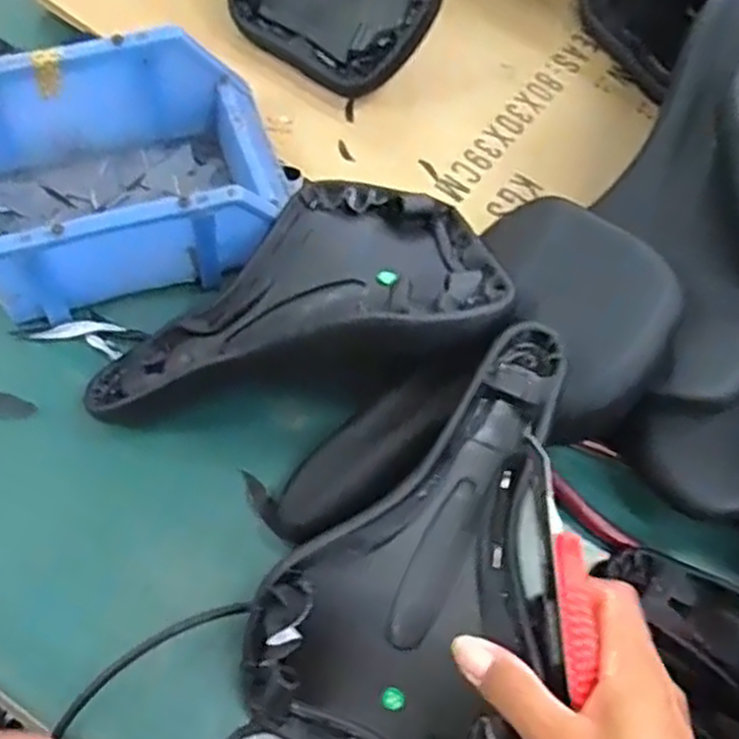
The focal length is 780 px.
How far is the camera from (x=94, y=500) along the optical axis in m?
0.402

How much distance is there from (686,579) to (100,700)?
0.976 ft

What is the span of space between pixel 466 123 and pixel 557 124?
60mm

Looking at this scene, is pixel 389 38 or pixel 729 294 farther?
pixel 389 38

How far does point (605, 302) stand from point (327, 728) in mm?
243

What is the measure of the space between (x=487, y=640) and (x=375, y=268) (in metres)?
0.201

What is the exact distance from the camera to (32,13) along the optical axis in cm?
58.7

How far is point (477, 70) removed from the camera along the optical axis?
560 mm

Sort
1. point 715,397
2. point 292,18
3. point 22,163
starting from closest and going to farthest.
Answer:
point 715,397, point 22,163, point 292,18

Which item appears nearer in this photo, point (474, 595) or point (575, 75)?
point (474, 595)

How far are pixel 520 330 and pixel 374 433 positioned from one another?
0.087 meters

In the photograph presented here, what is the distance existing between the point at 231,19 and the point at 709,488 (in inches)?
16.11

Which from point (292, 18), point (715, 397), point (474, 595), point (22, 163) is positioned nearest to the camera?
point (474, 595)

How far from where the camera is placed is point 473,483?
356 millimetres

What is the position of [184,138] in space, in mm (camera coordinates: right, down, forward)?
(-115, -140, 506)

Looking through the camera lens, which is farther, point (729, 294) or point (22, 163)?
point (22, 163)

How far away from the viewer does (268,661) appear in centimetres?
33.5

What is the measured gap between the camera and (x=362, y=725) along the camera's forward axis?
0.343 meters

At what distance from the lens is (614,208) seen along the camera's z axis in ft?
1.437

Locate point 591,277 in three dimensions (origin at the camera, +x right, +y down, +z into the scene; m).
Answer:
(0.109, -0.043, 0.399)

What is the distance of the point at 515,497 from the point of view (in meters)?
0.343

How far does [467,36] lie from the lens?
57.2 cm

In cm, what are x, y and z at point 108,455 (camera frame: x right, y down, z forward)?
(-14.1, 4.8, 41.2)
